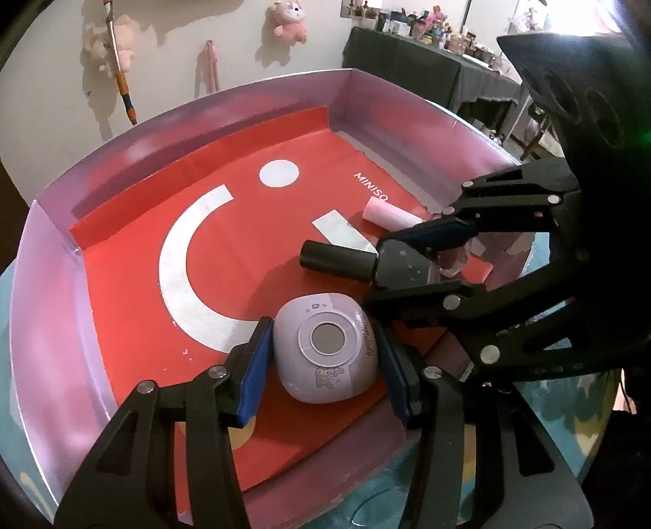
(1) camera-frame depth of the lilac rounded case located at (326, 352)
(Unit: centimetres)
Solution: 9.7
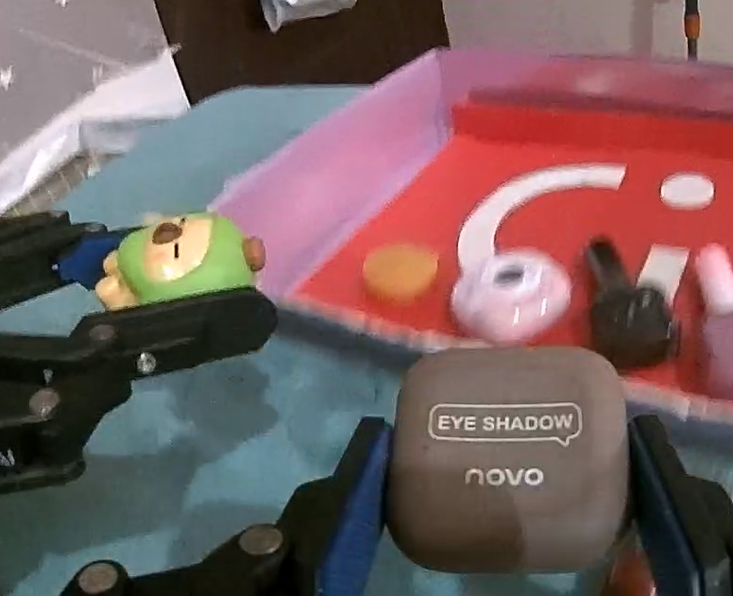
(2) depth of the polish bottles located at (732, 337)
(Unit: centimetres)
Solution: 19.0
